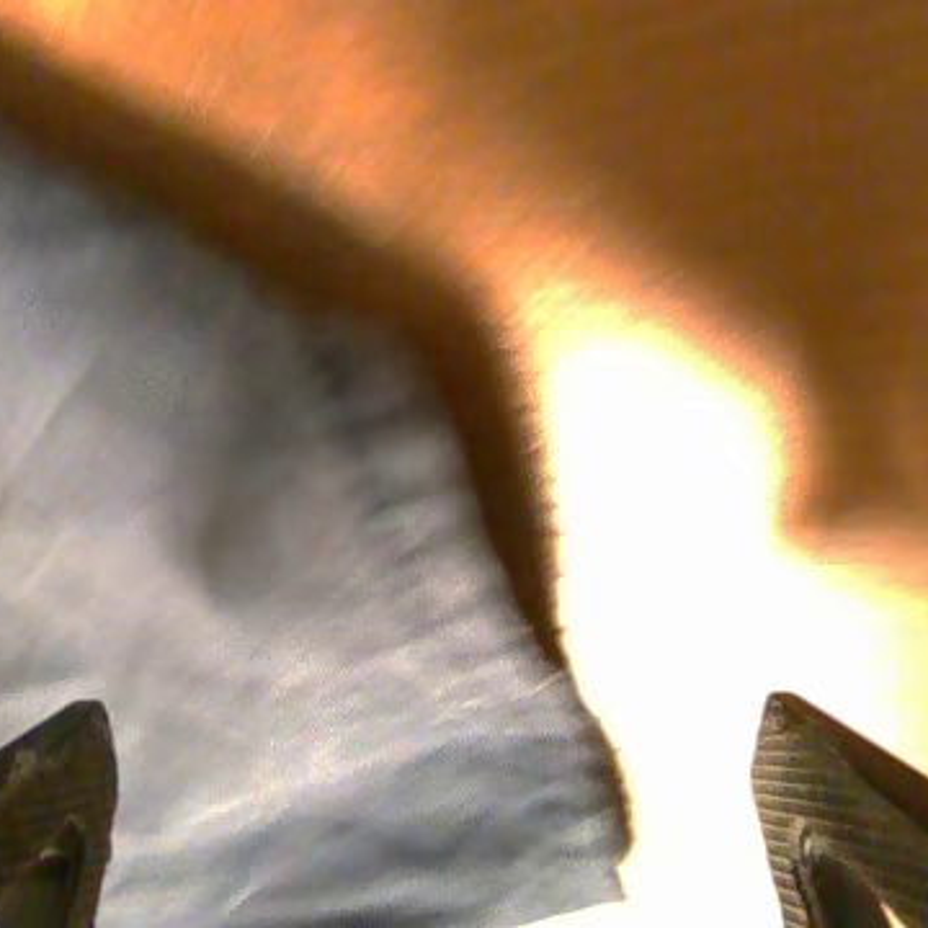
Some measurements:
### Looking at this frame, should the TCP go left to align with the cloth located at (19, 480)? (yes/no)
Yes.

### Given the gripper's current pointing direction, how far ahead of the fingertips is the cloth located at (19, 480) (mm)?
About 58 mm.

